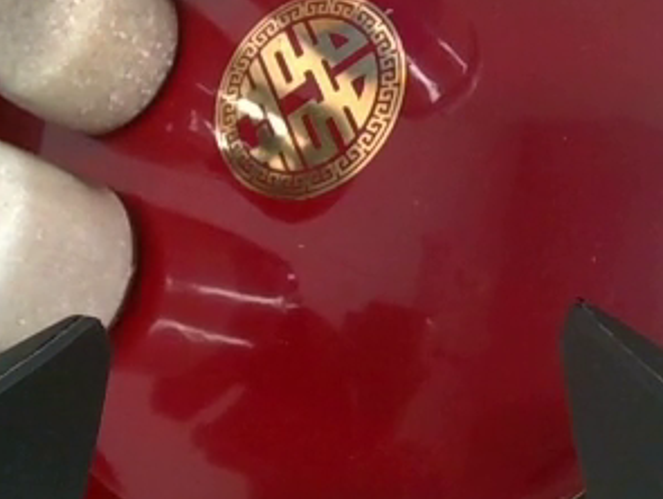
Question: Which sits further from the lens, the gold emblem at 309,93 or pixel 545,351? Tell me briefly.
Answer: It would be the gold emblem at 309,93.

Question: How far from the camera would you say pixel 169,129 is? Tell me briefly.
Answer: Close to 0.307 m.

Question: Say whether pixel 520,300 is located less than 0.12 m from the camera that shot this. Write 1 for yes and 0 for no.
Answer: 0

